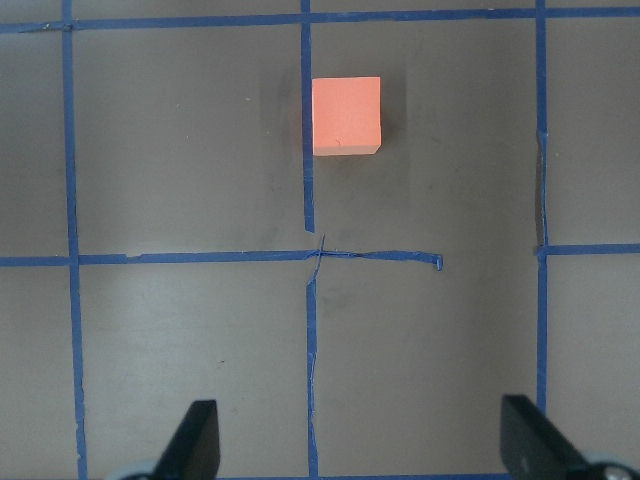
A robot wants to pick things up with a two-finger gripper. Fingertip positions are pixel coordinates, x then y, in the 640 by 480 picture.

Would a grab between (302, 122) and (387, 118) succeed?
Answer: Yes

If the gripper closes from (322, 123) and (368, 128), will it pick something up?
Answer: No

